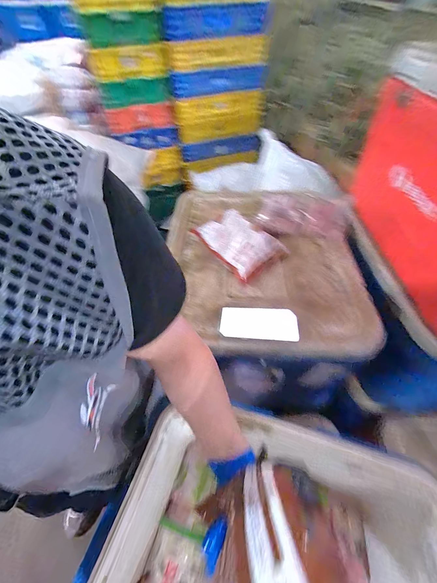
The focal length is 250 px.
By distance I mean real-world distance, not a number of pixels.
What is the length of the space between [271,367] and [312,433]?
17.6 centimetres

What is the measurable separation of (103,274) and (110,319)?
0.04 metres

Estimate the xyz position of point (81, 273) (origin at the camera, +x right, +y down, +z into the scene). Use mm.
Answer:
(-66, -9, 123)

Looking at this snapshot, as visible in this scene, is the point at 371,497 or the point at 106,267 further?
the point at 371,497

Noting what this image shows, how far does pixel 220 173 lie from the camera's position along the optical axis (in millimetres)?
1597

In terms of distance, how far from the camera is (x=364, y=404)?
2.610ft

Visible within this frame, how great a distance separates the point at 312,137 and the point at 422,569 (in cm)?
183.3

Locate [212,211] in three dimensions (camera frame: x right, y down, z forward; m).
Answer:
(-0.022, -0.271, 0.862)

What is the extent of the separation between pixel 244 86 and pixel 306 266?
145.4 centimetres

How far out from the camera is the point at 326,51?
5.594 feet

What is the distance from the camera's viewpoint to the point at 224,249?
67.9 cm

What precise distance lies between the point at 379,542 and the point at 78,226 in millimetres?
638

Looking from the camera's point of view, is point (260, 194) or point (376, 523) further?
point (260, 194)

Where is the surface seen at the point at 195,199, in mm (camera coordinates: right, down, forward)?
(-82, -324, 898)

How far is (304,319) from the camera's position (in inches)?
23.68

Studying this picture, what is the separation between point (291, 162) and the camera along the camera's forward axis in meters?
1.36

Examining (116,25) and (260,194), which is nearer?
(260,194)

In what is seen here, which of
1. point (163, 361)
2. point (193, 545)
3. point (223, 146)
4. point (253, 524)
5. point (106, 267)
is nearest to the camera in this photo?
point (106, 267)

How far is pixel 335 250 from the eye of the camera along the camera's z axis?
0.75m

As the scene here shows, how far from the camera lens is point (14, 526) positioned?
3.648 feet

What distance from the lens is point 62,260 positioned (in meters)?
0.12

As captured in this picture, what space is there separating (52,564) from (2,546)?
22.5 centimetres

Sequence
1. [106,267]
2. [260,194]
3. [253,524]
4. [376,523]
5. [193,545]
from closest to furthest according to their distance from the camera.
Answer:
[106,267] → [253,524] → [376,523] → [193,545] → [260,194]
